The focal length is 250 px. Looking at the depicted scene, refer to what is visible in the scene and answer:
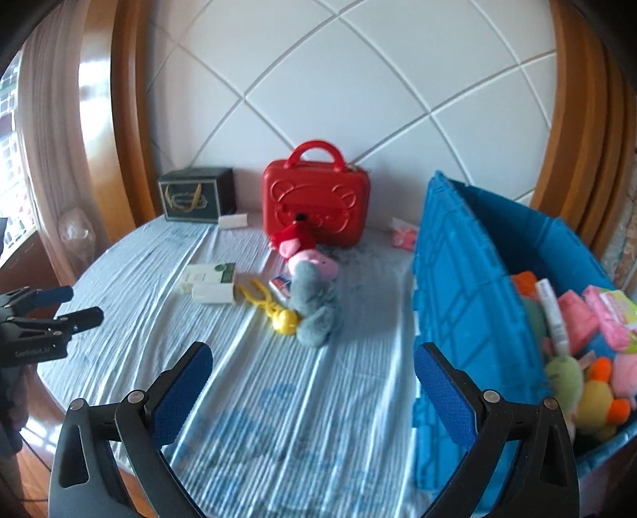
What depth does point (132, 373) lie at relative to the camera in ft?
1.184

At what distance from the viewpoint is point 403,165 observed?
680mm

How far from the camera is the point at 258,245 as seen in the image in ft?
2.349

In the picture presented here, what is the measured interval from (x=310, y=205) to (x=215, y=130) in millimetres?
482

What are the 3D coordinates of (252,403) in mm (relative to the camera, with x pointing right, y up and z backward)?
(-102, -225, -362)

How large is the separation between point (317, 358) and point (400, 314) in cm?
21.7

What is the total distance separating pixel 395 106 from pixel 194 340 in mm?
797

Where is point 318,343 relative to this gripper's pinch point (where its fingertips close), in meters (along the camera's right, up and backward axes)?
(0.009, -0.102, -0.322)

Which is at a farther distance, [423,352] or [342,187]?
[342,187]

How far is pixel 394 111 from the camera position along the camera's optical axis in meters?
0.584

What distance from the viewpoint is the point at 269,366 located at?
1.386 ft

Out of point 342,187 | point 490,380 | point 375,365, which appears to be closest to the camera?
point 490,380

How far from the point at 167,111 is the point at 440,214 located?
99.2 centimetres

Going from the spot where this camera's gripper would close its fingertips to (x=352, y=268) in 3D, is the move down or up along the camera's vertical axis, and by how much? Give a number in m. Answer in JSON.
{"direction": "up", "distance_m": 0.041}

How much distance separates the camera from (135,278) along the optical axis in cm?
57.3

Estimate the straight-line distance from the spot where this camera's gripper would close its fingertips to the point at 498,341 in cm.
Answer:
14.8

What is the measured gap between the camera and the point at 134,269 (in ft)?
1.979

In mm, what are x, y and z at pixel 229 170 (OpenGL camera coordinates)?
(-291, 347, -768)

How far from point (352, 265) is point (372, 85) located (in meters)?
0.537

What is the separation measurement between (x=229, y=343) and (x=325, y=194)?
42.1cm

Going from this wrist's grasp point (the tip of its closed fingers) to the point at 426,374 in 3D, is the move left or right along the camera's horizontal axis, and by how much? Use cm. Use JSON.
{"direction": "right", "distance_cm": 5.0}

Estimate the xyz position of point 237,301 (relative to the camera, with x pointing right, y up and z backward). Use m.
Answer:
(-0.175, -0.071, -0.542)

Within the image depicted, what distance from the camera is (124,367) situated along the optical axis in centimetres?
36.6

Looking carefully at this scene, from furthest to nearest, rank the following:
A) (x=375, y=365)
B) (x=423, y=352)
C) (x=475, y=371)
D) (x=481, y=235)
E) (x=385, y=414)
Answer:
(x=375, y=365) > (x=385, y=414) > (x=481, y=235) > (x=475, y=371) > (x=423, y=352)

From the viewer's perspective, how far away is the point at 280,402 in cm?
36.9

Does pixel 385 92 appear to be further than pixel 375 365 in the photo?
Yes
